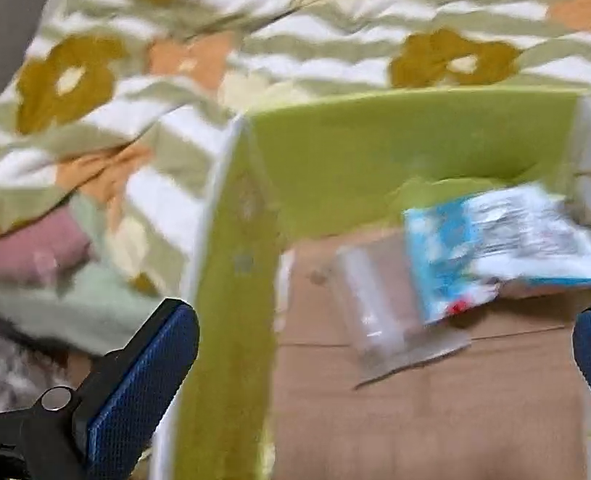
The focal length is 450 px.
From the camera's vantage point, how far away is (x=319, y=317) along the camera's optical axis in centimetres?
33.2

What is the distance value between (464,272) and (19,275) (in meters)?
0.690

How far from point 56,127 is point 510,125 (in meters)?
0.707

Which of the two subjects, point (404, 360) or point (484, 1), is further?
point (484, 1)

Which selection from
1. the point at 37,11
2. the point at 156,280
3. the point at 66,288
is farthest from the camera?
the point at 37,11

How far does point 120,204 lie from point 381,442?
1.728ft

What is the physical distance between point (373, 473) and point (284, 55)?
75.5 cm

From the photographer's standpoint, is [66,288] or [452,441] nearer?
[452,441]

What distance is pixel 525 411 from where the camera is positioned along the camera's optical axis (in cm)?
26.1

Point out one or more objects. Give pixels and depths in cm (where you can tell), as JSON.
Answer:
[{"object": "blue-and-white snack bag", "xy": [507, 252], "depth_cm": 25.0}, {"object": "clear taped packet", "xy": [383, 321]}, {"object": "open lime-green cardboard box", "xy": [246, 314], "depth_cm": 29.0}]

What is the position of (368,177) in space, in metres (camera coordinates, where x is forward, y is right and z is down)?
(0.326, 0.054, -0.047)

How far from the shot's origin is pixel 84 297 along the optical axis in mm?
674

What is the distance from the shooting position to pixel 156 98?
713 millimetres

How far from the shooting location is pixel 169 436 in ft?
0.637

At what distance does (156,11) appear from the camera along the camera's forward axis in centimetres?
89.7

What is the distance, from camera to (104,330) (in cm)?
71.8

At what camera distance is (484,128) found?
28.3 centimetres

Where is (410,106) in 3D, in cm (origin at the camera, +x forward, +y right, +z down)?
(27.9, 7.5, -8.9)
